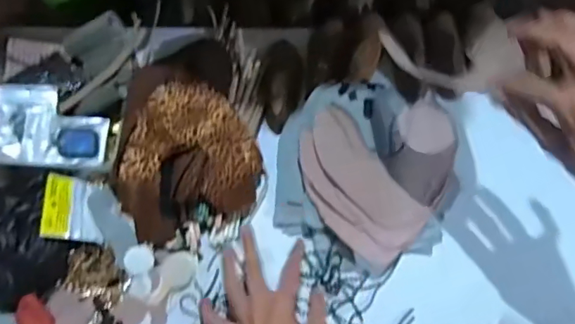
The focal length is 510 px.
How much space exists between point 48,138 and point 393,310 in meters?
0.48

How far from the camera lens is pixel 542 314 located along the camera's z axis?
0.63 m

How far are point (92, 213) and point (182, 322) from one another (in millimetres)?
172

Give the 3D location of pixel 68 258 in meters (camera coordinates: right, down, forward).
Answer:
(-0.268, 0.118, 0.635)

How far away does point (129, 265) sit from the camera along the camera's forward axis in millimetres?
631

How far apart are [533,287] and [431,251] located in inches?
5.26

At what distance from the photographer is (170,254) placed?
645 millimetres

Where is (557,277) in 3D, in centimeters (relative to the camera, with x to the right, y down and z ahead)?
(33.5, 14.3, 62.9)

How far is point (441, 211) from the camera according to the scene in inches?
25.29

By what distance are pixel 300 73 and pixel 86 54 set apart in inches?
11.92

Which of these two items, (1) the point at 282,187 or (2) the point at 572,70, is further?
(1) the point at 282,187

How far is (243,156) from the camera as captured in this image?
0.64 metres

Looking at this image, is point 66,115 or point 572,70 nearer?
point 572,70

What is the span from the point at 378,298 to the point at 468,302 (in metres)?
0.11

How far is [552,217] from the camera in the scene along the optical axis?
25.35 inches

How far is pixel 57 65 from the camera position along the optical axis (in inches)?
27.88

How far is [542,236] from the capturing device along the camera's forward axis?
2.082 ft

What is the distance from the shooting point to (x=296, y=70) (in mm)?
718

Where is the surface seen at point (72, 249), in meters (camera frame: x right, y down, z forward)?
(-0.264, 0.108, 0.637)

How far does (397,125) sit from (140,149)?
1.071ft
